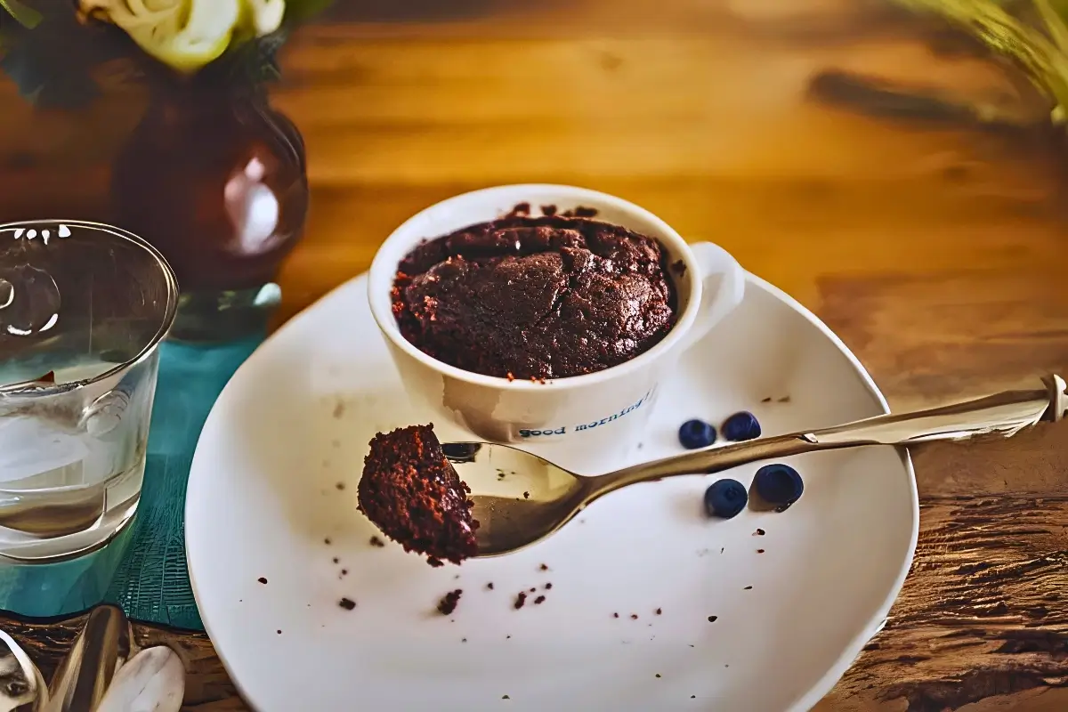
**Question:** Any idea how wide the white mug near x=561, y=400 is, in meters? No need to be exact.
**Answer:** 0.10 meters

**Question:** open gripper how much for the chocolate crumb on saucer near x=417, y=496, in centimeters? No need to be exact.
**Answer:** 3 centimeters

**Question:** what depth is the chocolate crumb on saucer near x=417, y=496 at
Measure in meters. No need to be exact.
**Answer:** 0.40 meters

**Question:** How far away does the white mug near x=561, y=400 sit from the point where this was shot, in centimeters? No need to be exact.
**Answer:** 40 centimeters

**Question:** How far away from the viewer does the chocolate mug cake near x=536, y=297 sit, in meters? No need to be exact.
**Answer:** 0.42 meters

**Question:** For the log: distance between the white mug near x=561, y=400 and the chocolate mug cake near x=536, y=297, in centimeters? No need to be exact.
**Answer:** 3 centimeters

